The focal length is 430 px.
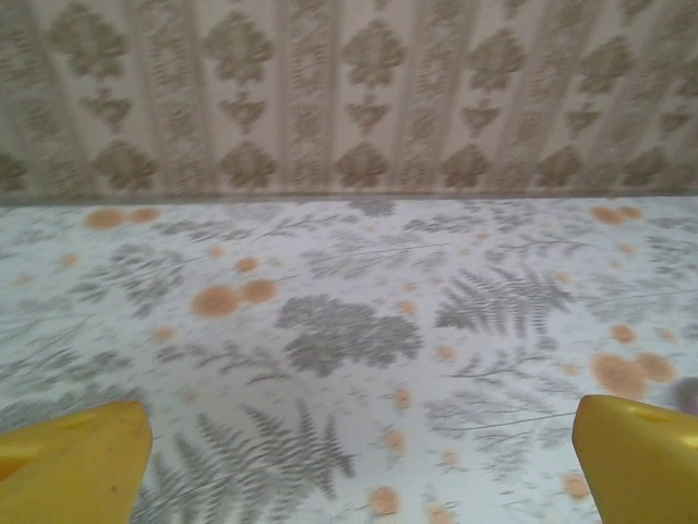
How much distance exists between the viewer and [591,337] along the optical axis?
0.402 meters

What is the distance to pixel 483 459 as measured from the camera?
0.308 meters

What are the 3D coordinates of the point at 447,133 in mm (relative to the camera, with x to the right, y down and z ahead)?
(120, -162, 534)

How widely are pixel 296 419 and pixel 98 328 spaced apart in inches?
7.50

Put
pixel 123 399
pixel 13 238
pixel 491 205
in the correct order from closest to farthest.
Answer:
1. pixel 123 399
2. pixel 13 238
3. pixel 491 205

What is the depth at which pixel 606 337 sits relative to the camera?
0.403 metres

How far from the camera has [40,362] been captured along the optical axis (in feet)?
1.089

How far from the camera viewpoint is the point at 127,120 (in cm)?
46.4

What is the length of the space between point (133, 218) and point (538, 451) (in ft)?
1.487

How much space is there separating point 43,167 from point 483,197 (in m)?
0.540

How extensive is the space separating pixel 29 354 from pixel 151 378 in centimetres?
10.2

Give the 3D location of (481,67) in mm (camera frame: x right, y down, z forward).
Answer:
(147, -224, 483)

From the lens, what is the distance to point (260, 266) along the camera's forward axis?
0.431m

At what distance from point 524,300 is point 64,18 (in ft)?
1.701

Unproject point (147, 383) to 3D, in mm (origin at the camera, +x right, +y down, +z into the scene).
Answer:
(-159, 94, 328)

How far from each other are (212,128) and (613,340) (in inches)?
18.76

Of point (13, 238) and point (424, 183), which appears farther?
point (424, 183)

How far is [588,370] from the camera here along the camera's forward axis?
374 millimetres

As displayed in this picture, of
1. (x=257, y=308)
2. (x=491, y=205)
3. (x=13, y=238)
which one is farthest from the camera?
(x=491, y=205)

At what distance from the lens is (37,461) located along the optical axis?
0.215 feet

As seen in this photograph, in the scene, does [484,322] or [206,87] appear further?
[206,87]

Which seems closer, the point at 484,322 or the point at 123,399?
the point at 123,399

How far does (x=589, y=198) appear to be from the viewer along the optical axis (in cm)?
58.8
